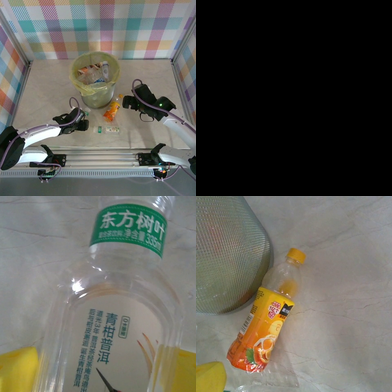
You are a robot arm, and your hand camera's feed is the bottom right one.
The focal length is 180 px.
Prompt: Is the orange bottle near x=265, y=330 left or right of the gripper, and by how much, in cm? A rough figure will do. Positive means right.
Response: -7

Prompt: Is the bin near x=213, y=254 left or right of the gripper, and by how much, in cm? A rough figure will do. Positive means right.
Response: -11

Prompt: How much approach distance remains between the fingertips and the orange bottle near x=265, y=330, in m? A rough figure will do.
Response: 0.15

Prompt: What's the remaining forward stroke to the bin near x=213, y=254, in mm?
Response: 131

